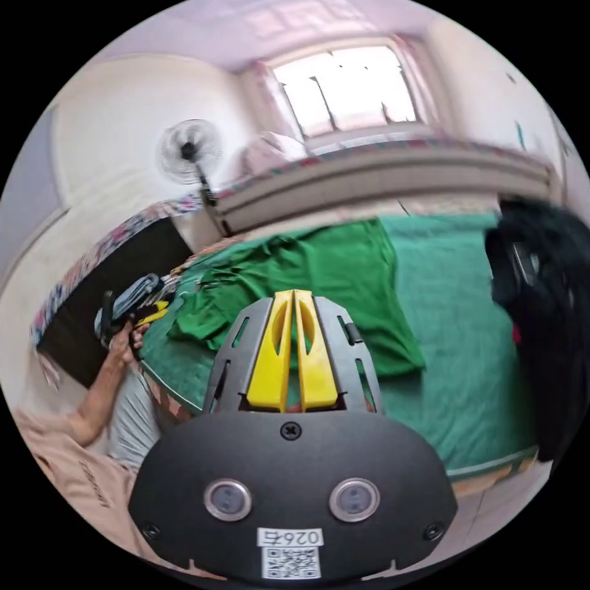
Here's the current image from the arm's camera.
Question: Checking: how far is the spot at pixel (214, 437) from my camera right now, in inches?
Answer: 1.6

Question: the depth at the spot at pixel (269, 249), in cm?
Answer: 77.1

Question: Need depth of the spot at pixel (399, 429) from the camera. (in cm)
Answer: 4.0

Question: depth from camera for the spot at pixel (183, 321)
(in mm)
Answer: 600

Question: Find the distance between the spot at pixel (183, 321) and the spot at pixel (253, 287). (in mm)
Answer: 313

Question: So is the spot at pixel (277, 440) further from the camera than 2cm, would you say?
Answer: Yes.

